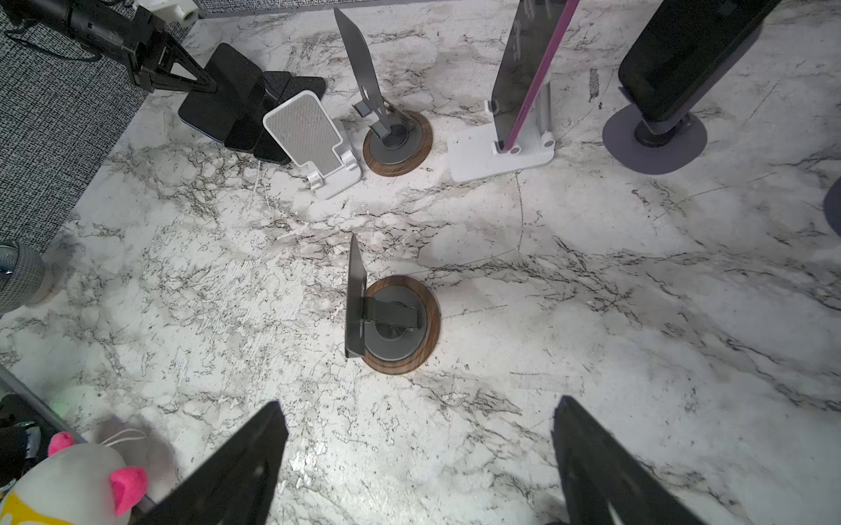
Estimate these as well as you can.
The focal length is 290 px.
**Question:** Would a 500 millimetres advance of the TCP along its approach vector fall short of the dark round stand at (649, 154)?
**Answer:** Nope.

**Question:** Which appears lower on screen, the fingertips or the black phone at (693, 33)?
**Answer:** The fingertips.

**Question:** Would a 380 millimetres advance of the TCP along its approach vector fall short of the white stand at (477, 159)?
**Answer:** Nope.

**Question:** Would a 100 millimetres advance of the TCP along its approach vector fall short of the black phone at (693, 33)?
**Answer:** Yep.

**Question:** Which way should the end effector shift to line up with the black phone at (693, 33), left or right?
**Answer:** Right.

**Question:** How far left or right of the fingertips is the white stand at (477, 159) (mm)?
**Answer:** Right by 83 millimetres.

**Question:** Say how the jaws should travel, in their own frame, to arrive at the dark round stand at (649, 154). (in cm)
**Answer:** Right by 24.3 centimetres; up by 3.7 centimetres; forward by 23.6 centimetres.

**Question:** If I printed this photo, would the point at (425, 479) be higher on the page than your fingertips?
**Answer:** Nope.

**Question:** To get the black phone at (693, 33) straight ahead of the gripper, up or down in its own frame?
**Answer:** Up.

